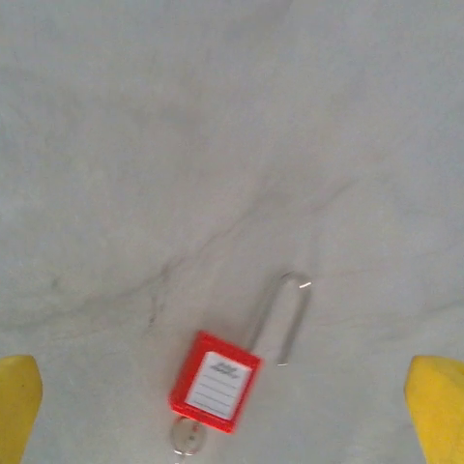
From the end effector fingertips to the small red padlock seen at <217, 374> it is 125 millimeters.
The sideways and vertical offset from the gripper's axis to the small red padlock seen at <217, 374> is 2 millimeters to the left and 91 millimeters down.
